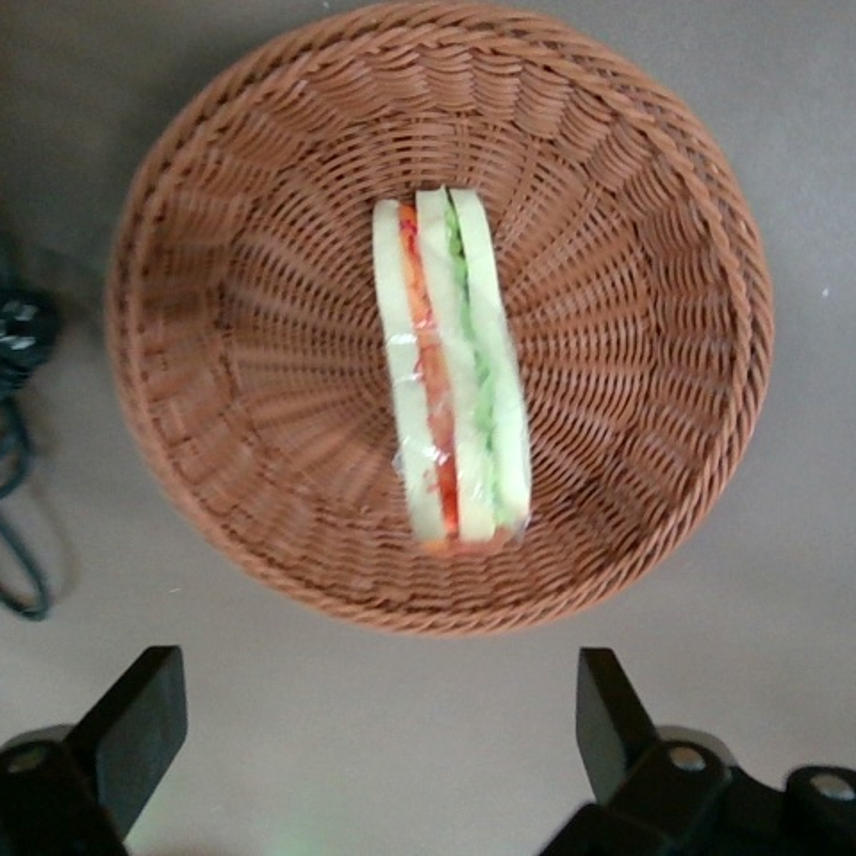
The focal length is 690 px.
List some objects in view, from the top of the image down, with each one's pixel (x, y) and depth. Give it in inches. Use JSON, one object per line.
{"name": "brown wicker basket", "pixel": [246, 350], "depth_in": 13.9}
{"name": "wrapped sandwich", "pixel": [459, 396], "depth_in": 10.5}

